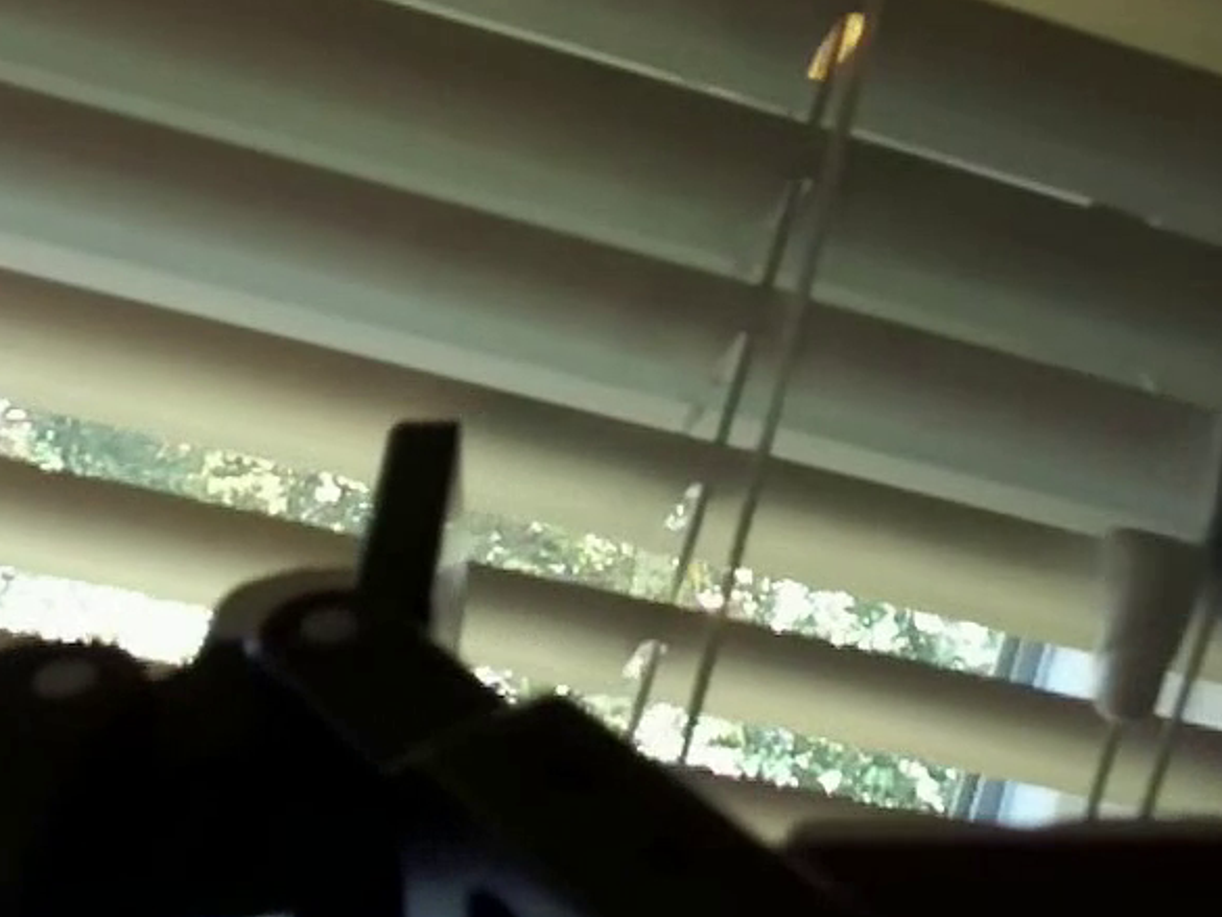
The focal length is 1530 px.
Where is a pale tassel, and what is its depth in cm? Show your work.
Location: (1145, 621)
Endpoints: (1143, 718), (1155, 533)
Size in the image = √((1155 - 1143)² + (718 - 533)²) = 185 px
Physical size ≈ 2.6 cm
Distance = focal length · physical size / size in the image = 1530 · 2.6 / 185 = 21.5 cm
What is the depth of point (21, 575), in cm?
17.9
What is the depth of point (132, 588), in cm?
17.9
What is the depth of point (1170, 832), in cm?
9.8
